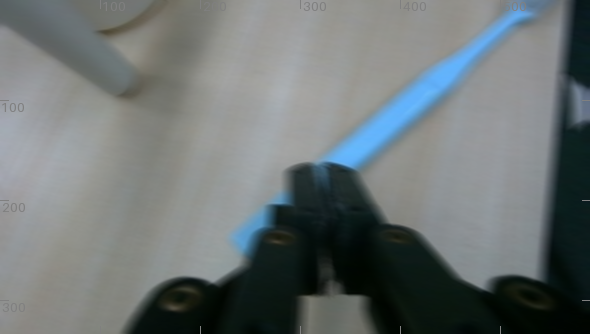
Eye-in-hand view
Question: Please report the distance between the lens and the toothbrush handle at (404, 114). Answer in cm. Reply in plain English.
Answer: About 12.6 centimetres from the camera.

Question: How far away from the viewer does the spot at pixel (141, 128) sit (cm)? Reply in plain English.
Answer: I'd estimate 13.8 centimetres.

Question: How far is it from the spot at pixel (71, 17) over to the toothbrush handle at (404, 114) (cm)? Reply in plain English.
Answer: My estimate is 12.7 centimetres.

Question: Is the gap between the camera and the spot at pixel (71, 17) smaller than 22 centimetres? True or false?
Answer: True

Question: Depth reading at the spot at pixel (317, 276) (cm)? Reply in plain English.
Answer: Roughly 7.1 centimetres from the viewpoint.

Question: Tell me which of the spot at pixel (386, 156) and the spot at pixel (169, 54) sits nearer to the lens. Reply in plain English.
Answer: The spot at pixel (386, 156) is the nearer one.

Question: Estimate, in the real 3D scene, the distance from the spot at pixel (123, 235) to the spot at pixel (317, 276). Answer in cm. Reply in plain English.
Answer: Best guess: 9.5 centimetres.

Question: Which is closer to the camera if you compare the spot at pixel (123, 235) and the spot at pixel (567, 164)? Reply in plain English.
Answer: I'd say the spot at pixel (123, 235).

